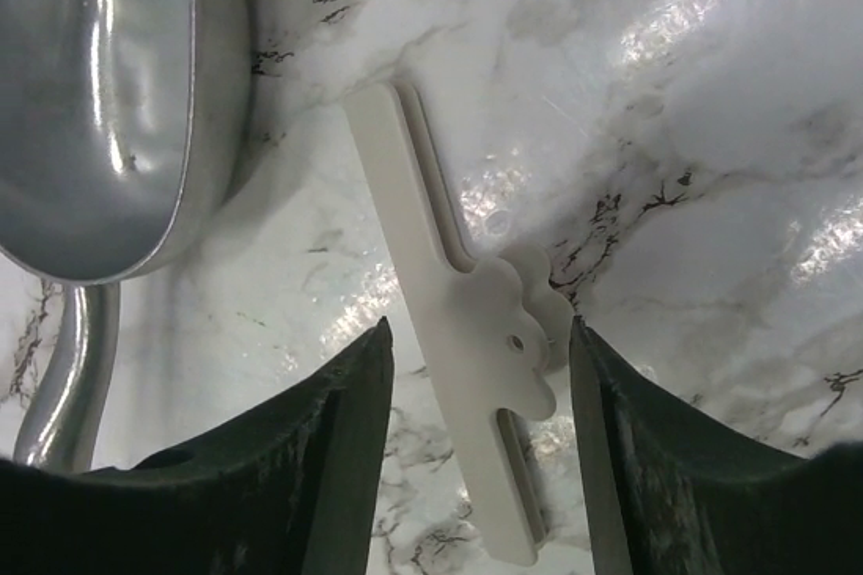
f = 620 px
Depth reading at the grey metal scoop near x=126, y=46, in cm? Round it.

Roughly 19 centimetres from the viewpoint.

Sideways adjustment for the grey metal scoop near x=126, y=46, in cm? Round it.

Probably 11 centimetres to the left.

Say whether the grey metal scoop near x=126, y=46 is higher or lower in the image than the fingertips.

In the image, the grey metal scoop near x=126, y=46 appears higher than the fingertips.

